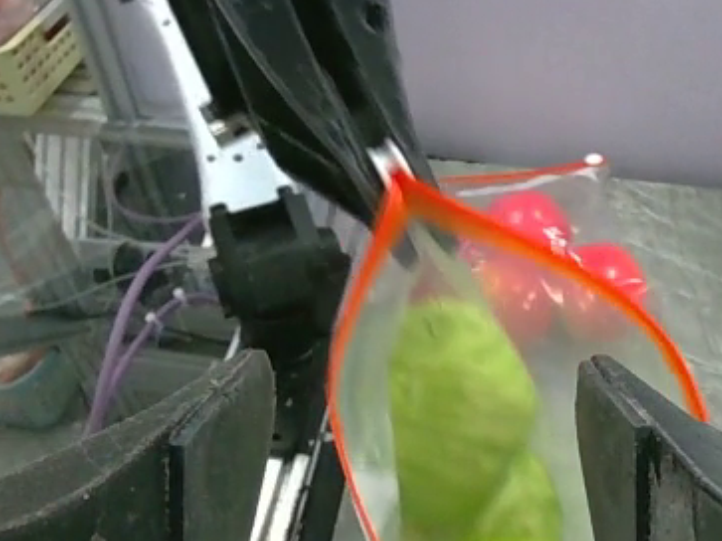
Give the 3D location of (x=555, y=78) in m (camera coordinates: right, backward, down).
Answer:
(0.188, -0.738, -0.185)

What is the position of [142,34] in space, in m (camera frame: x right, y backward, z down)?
(-0.213, -0.796, -0.232)

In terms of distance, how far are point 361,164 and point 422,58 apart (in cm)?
53.3

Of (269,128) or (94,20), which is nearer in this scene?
(269,128)

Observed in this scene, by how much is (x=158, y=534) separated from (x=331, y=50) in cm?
19.8

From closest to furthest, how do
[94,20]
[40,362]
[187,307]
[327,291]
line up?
1. [327,291]
2. [187,307]
3. [94,20]
4. [40,362]

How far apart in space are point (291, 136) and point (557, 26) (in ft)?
1.640

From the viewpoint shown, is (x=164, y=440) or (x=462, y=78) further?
(x=462, y=78)

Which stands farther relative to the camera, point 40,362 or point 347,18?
point 40,362

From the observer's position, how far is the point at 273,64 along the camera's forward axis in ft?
0.808

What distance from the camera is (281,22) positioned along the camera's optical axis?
9.52 inches

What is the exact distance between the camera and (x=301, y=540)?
0.540 meters

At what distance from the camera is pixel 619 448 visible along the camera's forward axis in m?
0.100

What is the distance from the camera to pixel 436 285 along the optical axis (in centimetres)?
26.4

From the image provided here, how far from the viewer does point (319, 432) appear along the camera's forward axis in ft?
1.937

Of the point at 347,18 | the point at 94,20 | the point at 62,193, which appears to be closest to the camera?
the point at 347,18

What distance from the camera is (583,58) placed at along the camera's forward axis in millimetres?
714

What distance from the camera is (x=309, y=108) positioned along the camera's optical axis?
251 mm

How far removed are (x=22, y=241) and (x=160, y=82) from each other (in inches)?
14.48

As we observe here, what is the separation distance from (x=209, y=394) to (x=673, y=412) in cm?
6.7

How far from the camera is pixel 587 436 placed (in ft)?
0.408

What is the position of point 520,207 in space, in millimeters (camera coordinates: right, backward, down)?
(133, -643, -52)

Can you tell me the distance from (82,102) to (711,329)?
68.2 centimetres
